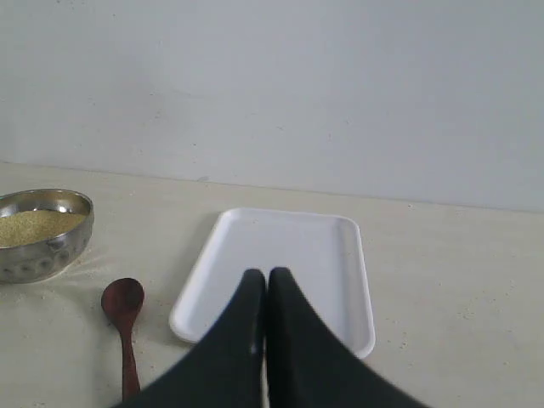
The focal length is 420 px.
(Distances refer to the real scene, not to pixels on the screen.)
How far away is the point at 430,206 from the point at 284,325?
62.9 cm

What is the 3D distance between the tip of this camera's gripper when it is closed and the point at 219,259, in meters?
0.399

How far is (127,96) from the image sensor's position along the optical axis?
0.671 meters

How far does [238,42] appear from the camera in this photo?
601 millimetres

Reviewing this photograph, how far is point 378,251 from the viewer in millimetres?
541

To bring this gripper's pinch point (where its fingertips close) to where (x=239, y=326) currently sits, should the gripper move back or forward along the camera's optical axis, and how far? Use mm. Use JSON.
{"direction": "back", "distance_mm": 36}

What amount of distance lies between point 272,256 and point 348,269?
3.71 inches

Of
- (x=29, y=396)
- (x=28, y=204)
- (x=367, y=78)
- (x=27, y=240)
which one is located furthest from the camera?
(x=367, y=78)

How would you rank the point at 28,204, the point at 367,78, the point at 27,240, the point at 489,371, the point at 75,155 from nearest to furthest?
the point at 489,371 → the point at 27,240 → the point at 28,204 → the point at 367,78 → the point at 75,155

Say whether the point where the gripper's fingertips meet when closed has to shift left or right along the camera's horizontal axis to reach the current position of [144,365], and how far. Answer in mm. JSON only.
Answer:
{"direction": "left", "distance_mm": 108}

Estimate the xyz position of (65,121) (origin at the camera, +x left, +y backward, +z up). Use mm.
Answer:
(345, -712, 108)

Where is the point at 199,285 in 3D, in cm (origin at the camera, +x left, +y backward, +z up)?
(7.7, -46.0, -10.9)

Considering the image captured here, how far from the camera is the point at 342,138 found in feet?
2.118

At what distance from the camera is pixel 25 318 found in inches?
16.27

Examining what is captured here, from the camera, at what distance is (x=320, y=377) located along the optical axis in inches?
2.66

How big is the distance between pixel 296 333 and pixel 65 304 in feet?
1.383

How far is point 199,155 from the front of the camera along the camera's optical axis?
700 mm

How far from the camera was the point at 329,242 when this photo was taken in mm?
556

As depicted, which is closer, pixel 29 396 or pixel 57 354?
pixel 29 396

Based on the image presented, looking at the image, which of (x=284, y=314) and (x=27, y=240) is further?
(x=27, y=240)

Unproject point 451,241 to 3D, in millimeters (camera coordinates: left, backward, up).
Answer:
(-245, -569, -75)

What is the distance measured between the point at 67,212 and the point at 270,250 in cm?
25.5

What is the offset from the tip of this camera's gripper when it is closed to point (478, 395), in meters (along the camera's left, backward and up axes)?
(-0.172, -0.227, -0.140)

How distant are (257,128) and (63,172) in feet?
1.173

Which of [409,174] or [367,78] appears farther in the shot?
[409,174]

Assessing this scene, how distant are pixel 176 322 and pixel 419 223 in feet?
1.246

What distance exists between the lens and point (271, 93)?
0.629m
